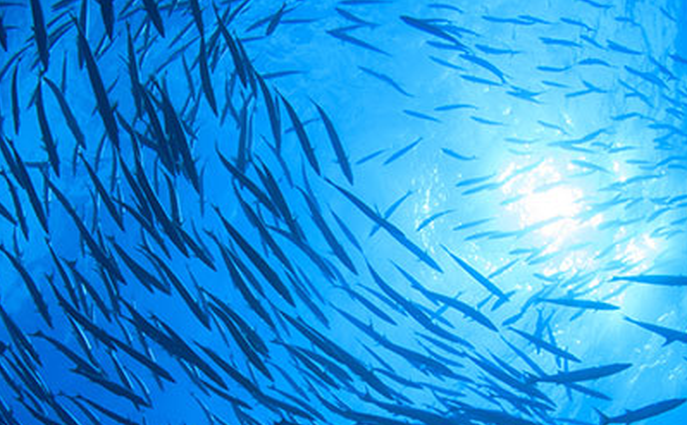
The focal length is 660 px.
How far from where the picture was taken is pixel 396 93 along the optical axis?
34.8 ft

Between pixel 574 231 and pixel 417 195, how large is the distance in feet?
10.7

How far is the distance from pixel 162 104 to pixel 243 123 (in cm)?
137

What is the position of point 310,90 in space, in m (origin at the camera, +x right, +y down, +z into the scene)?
(-0.52, -1.76, 10.26)

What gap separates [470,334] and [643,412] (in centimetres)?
610

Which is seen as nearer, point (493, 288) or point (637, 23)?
point (493, 288)

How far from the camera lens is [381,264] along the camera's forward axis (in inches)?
439

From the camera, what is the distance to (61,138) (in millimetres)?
9493

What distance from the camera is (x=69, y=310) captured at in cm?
532

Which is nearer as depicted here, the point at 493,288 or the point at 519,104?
the point at 493,288

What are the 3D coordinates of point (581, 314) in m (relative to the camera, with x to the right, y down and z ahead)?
(4.79, 2.12, 13.68)

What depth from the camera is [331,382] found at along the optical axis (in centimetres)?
765

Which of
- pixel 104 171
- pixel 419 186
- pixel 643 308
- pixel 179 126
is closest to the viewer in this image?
pixel 179 126

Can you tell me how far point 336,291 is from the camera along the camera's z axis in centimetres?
1141

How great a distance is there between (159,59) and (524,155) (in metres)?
5.92

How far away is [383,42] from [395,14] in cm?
40

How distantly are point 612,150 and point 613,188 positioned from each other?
859 millimetres

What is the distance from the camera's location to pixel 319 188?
1031 centimetres

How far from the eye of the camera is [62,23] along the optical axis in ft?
27.0

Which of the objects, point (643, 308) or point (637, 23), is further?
point (643, 308)

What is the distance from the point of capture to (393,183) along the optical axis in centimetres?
1085

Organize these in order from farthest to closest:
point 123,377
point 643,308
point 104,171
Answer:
1. point 643,308
2. point 104,171
3. point 123,377

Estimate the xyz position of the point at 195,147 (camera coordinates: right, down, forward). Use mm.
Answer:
(-2235, -934, 10047)
